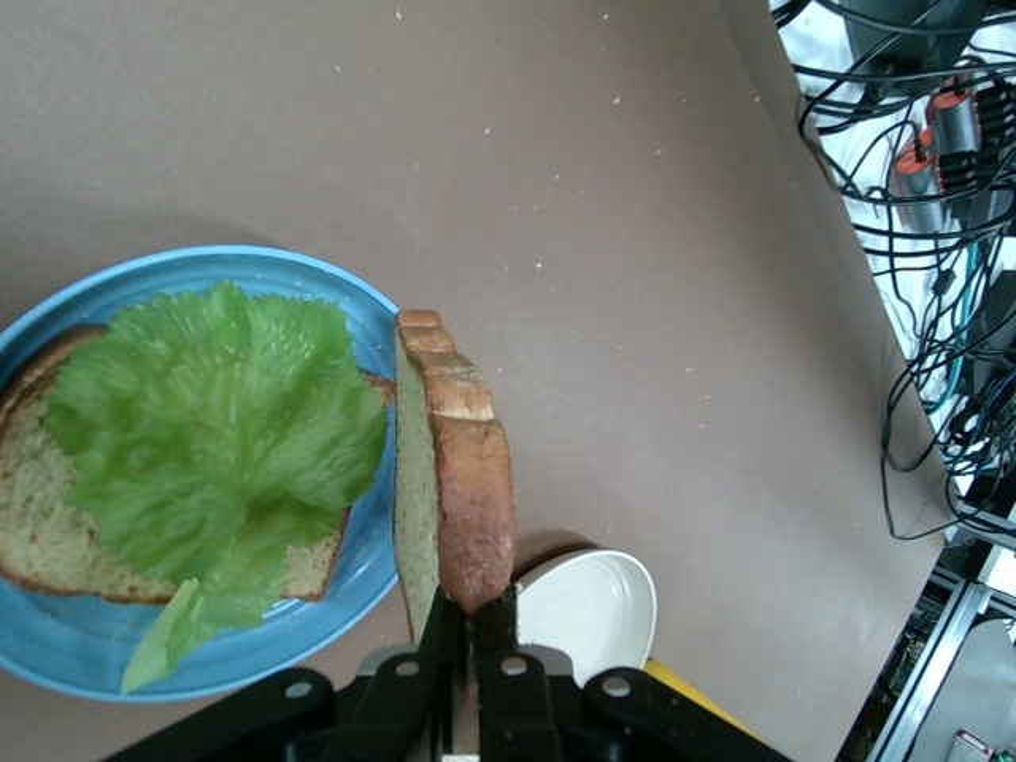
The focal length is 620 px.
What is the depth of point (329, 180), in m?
0.270
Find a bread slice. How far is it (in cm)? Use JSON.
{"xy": [54, 554], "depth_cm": 22.9}
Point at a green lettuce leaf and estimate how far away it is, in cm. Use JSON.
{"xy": [219, 421], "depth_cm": 23.7}
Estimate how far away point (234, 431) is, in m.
0.240
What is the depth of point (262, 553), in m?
0.259
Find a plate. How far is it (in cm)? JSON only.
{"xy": [65, 643], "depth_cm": 24.6}
